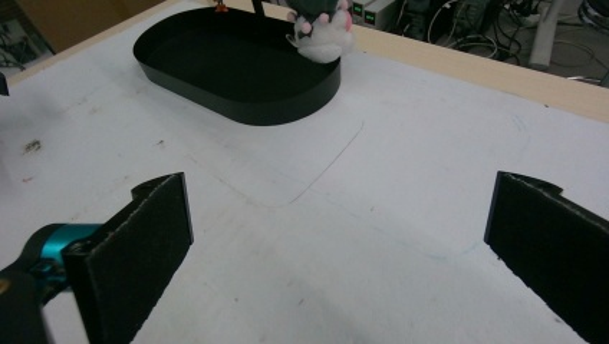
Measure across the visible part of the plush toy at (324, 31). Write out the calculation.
True span: about 5.9 cm
Edge pixels: (295, 31), (351, 31)
Span in pixels = 351 - 295 = 56 px
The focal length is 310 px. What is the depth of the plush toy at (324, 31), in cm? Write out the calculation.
Distance from the camera = focal length * true span / span in pixels = 310 * 5.9 / 56 = 32.7 cm
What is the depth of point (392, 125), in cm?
30.1
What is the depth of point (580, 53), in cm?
133.1
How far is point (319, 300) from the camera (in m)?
0.206
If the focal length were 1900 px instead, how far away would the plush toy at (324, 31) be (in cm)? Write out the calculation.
Distance from the camera = focal length * true span / span in pixels = 1900 * 5.9 / 56 = 200.2 cm
